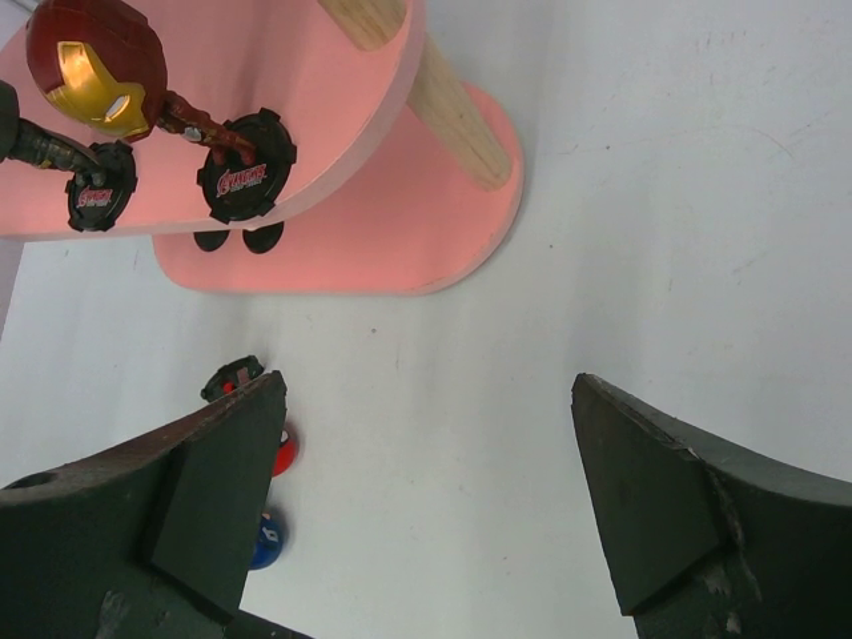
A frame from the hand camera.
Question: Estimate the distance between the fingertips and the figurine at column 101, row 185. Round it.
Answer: approx. 26 centimeters

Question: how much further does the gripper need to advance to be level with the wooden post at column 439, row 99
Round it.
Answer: approx. 19 centimeters

